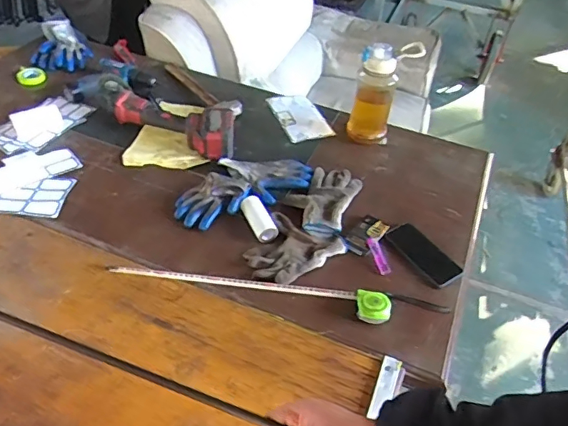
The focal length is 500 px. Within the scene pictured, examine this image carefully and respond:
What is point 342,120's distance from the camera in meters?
1.29

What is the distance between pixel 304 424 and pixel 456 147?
915 mm

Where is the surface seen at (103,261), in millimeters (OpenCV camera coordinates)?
(-332, 90, 929)

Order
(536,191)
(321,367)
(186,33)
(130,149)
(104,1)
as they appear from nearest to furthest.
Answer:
(321,367) → (130,149) → (186,33) → (104,1) → (536,191)

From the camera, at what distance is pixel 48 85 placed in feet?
4.39

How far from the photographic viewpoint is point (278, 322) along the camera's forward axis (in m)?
0.86

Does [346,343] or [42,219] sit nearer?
[346,343]

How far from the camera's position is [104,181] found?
1.09m

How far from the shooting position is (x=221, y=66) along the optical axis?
1.58 m

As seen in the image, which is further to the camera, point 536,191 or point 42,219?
point 536,191

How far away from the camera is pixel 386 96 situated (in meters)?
1.15

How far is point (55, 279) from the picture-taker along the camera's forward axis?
898 millimetres

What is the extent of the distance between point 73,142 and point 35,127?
0.09 meters

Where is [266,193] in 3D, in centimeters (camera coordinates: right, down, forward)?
(-3.7, -4.1, 105.8)

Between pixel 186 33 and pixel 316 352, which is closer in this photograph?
pixel 316 352

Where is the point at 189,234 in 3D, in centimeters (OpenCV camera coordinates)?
(-18.3, 4.2, 98.1)

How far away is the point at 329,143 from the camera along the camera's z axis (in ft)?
3.99

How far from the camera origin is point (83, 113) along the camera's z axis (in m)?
1.28

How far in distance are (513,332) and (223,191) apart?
125.5 centimetres

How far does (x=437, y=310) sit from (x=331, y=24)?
1664 millimetres

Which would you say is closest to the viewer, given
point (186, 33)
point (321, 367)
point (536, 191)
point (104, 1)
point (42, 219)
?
point (321, 367)

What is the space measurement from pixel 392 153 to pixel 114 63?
0.80 meters

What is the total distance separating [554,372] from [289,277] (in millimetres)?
1344
